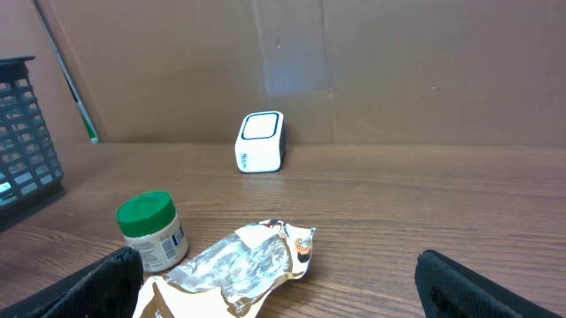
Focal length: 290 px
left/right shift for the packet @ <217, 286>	Left 0.065 m
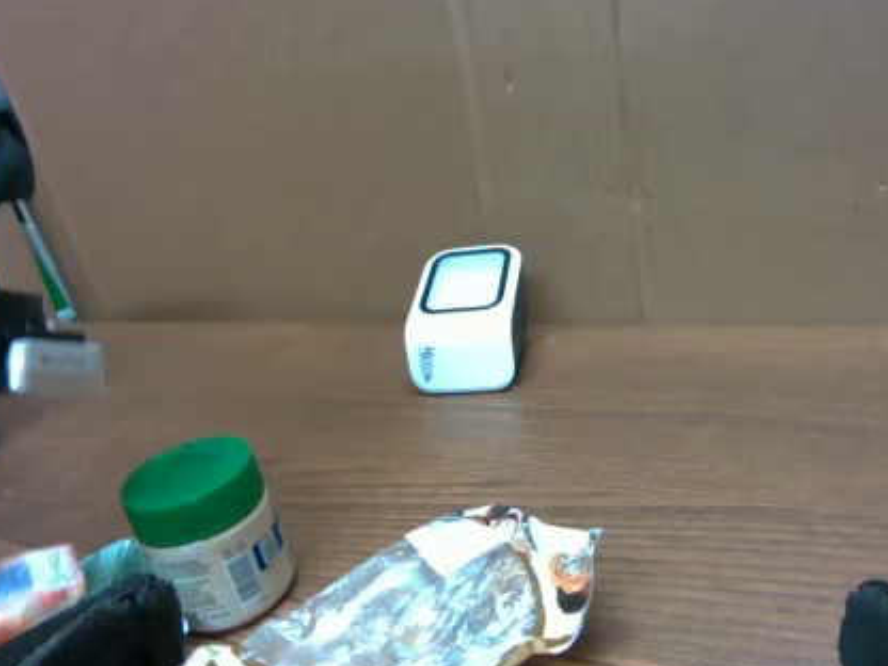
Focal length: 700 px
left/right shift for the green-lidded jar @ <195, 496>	Left 0.153 m
